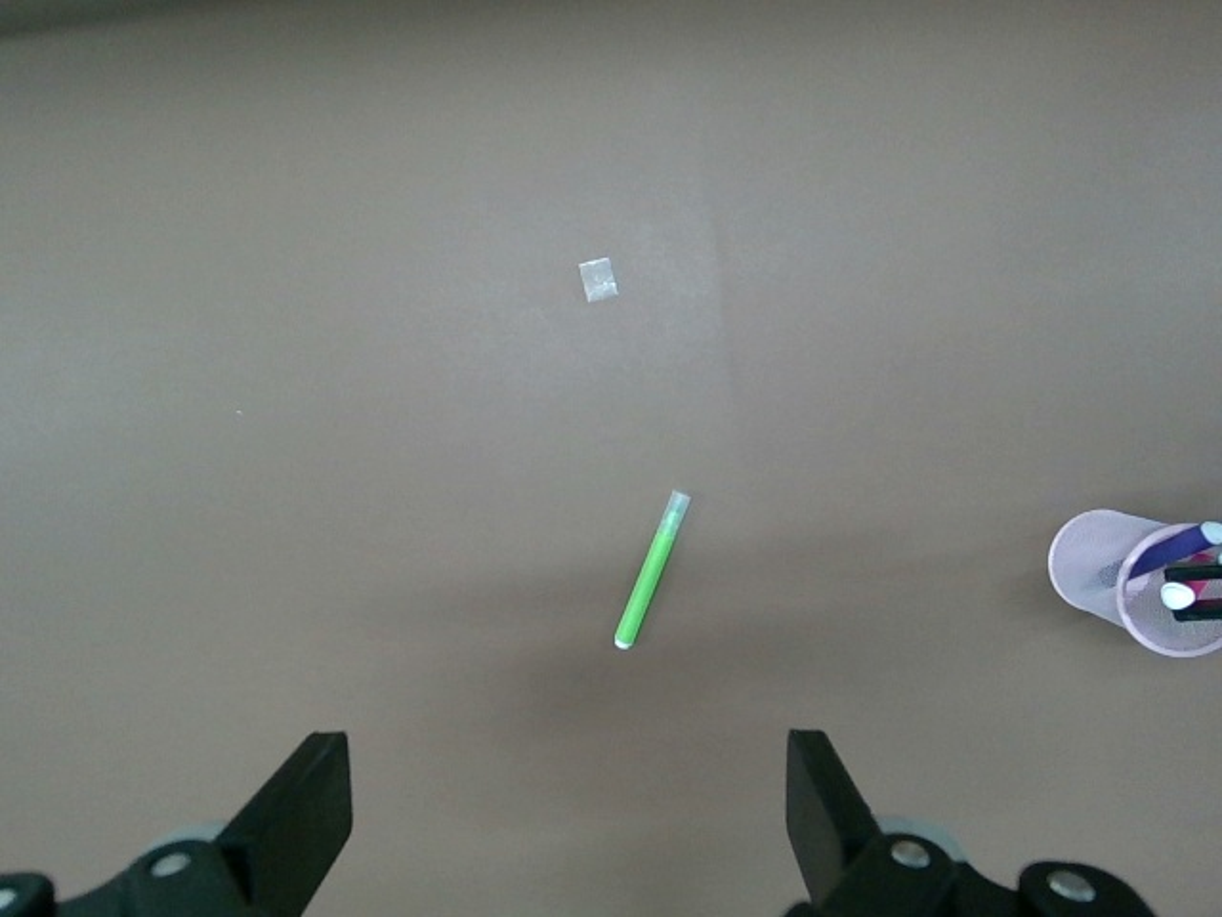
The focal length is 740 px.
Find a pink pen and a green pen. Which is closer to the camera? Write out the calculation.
Pink pen: at (1177, 597), depth ≈ 48.4 cm
Green pen: at (655, 562), depth ≈ 57.7 cm
Depths: 48.4 < 57.7
Closer: pink pen
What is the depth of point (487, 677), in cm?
59.9
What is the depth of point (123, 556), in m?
0.599
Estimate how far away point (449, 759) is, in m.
0.606
